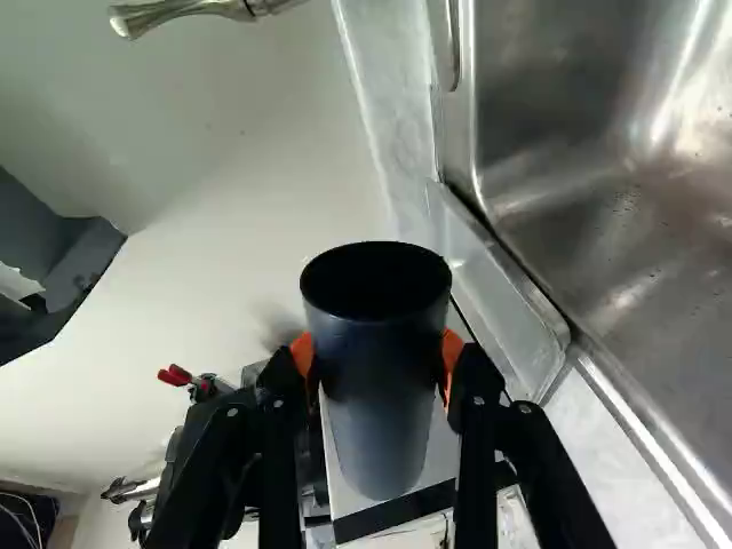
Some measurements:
Q1. Would pixel [474, 140] be farther from the viewpoint than pixel [251, 231]? Write 1 for yes and 0 for no.
A1. 0

Q2. Estimate depth: pixel [345, 233].
A2. 54 centimetres

Q3. farther from camera: pixel [585, 432] or pixel [137, 293]?
A3. Pixel [137, 293]

Q4. Distance of pixel [111, 162] from the lens?
A4. 37 centimetres

Q5. Depth to pixel [368, 228], please.
A5. 54 centimetres

